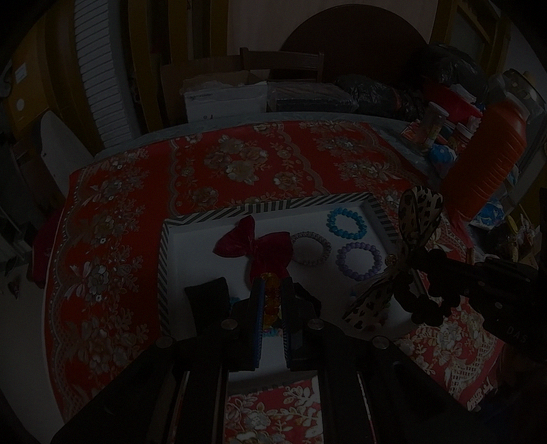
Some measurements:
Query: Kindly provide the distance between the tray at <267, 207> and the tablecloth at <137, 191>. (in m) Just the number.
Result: 0.258
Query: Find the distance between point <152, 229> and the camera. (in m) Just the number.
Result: 0.293
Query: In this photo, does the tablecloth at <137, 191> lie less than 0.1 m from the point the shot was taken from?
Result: No
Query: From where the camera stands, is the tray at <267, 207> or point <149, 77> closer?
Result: tray at <267, 207>
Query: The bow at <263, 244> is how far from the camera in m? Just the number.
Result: 0.265
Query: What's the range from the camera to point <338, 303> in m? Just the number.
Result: 0.250
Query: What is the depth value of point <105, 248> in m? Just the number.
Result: 0.263
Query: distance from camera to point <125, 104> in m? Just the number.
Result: 0.696
